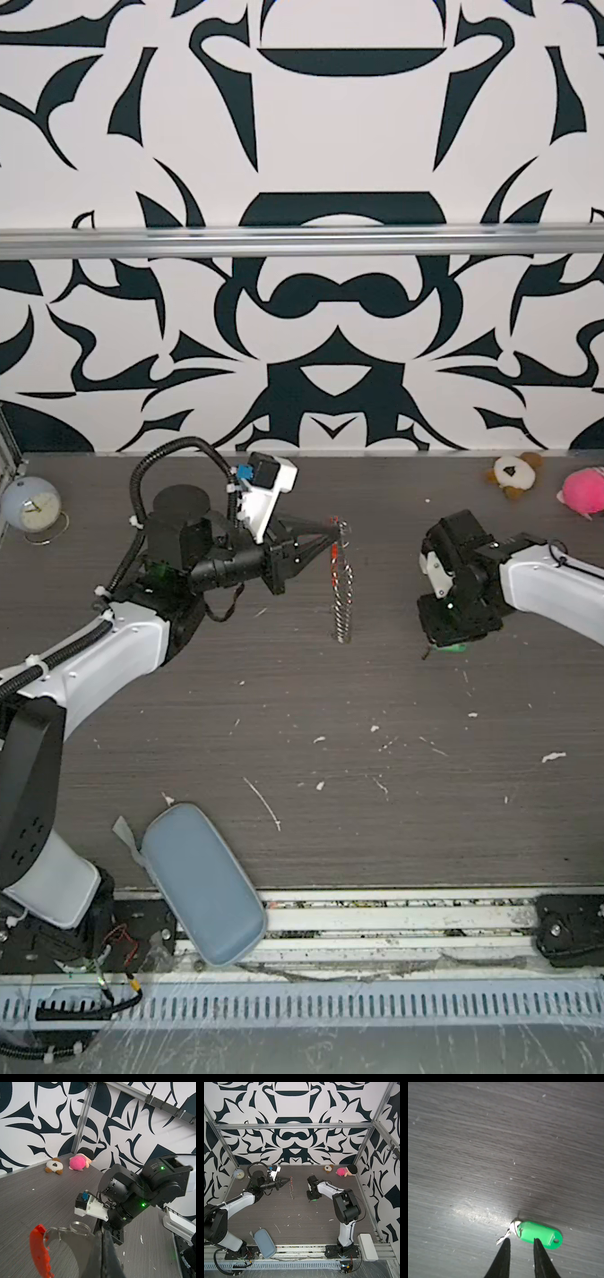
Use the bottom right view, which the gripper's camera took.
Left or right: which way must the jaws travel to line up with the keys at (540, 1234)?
Right
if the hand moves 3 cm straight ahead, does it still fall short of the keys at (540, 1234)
Nope
